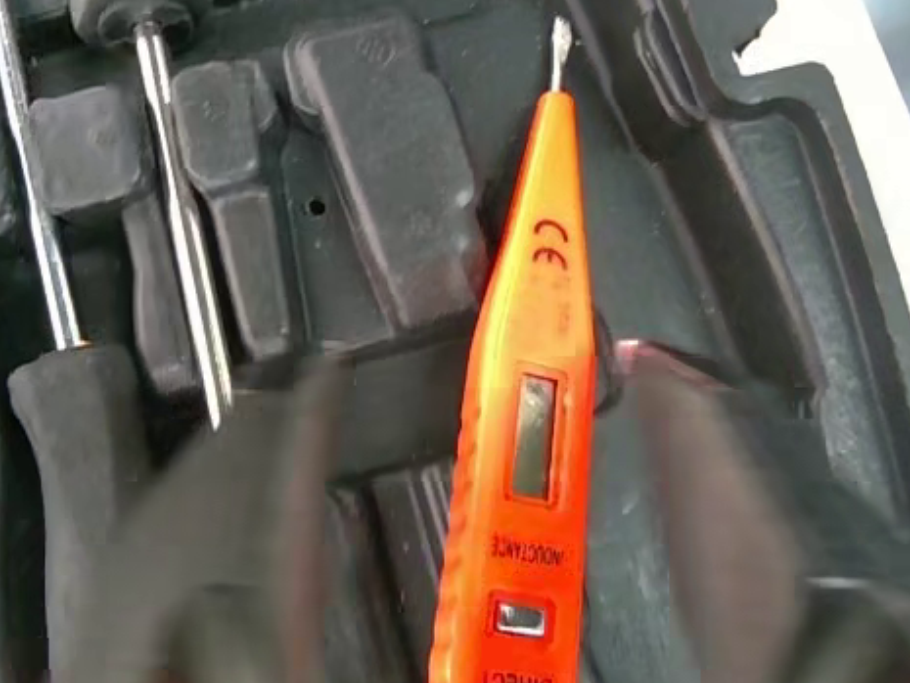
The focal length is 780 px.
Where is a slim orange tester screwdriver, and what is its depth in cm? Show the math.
Pixel: (519, 445)
Edges: (465, 393), (591, 409)
Apparent size = sqrt((591 - 465)^2 + (409 - 393)^2) = 127 px
Real size: about 1.7 cm
Depth = focal length * real size / apparent size = 780 * 1.7 / 127 = 10.4 cm
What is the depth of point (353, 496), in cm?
12.2
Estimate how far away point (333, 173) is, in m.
0.123
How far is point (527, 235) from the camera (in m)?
0.115
